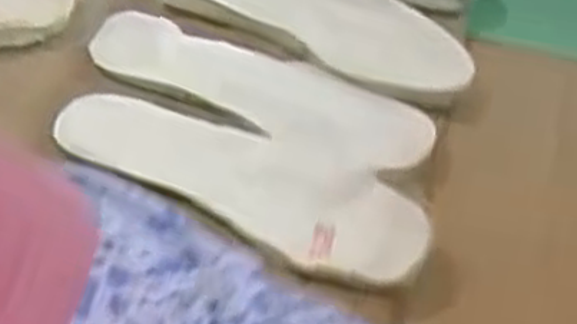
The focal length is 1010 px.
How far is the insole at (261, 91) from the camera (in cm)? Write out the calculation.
Endpoints: (94, 34), (431, 153)
Real size ≈ 27.0 cm
Size in pixels = √((431 - 94)² + (153 - 34)²) = 357 px
Distance = focal length × real size / size in pixels = 1010 × 27.0 / 357 = 76.4 cm
